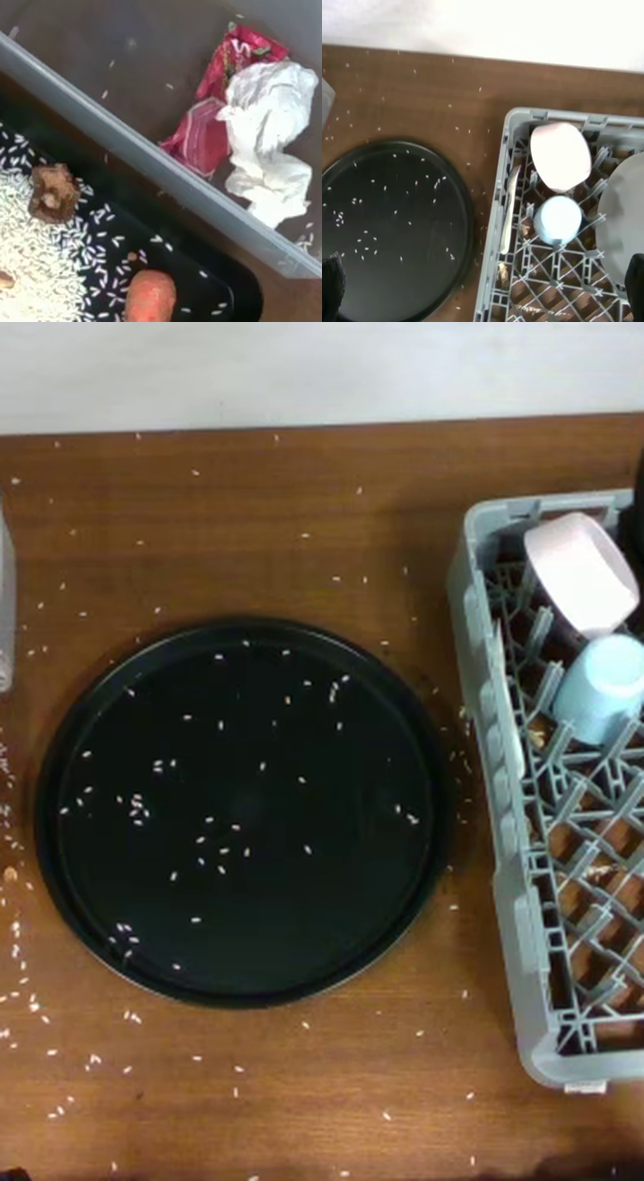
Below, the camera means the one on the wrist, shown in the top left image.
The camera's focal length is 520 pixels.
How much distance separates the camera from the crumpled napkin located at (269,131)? 383 millimetres
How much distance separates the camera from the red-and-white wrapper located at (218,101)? 392 millimetres
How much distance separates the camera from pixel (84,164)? 370 millimetres
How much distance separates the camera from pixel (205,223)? 382 millimetres
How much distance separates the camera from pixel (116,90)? 406 millimetres
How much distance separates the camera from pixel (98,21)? 421 millimetres
